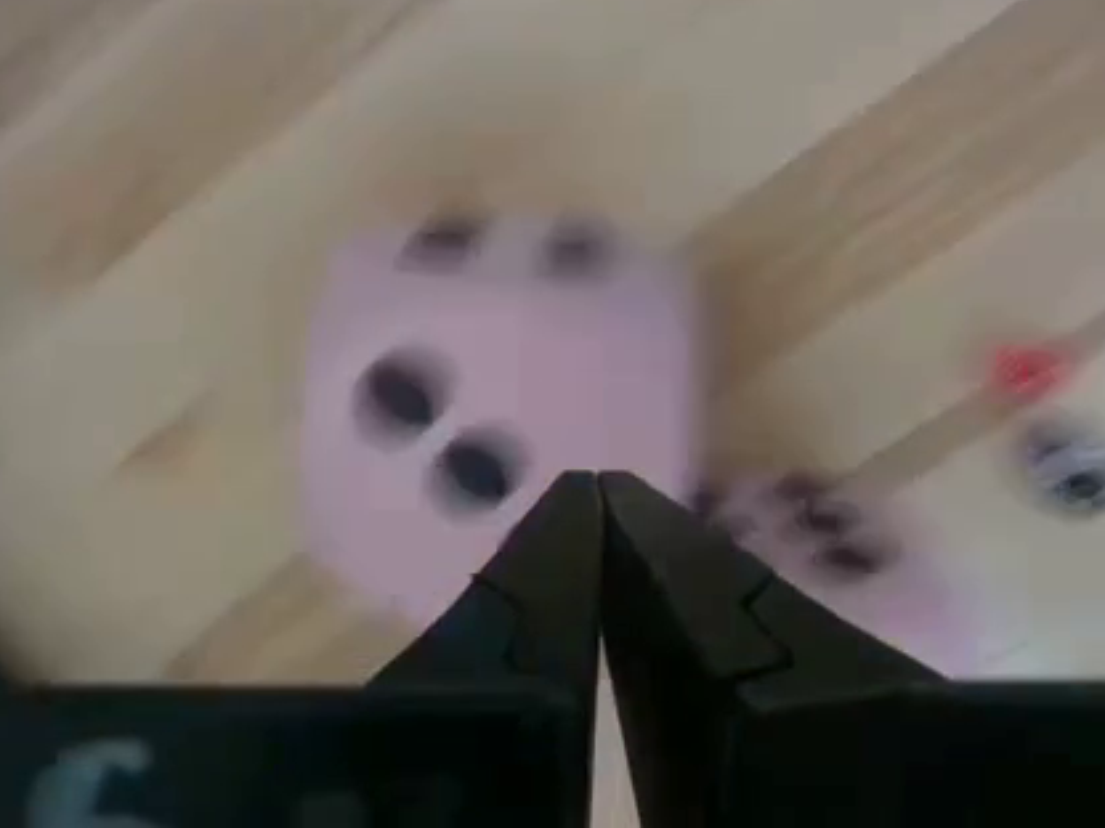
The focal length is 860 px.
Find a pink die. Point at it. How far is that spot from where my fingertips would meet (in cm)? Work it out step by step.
Where the fingertips would meet: at (603, 508), depth ≈ 11.0 cm
Pink die: at (503, 335), depth ≈ 16.3 cm
Forward = object depth - fingertip depth = 16.3 - 11.0 = 5.3 cm
Right of the fingertips ≈ -1.4 cm
Down from the fingertips ≈ -2.3 cm
Straight-line distance = sqrt(forward^2 + right^2 + down^2) = sqrt(5.3^2 + (-1.4)^2 + (-2.3)^2) = 5.9 cm
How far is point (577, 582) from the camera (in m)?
0.07
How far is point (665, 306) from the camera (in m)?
0.17
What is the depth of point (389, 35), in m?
0.22
